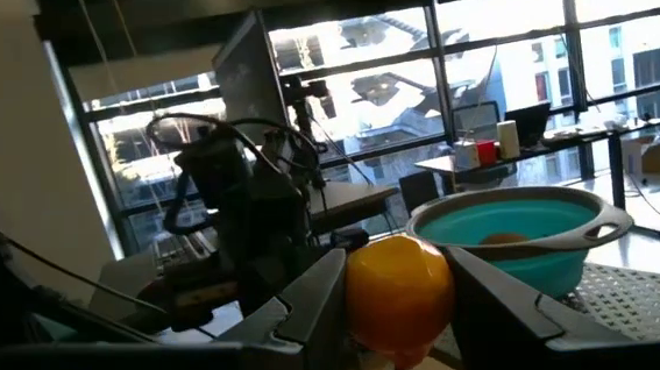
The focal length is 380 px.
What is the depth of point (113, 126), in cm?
308.4
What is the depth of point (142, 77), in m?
2.957
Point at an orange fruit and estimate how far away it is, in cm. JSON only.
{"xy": [399, 277], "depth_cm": 8.5}
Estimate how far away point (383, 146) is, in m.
3.640
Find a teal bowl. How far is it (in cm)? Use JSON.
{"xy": [555, 214], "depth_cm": 43.3}
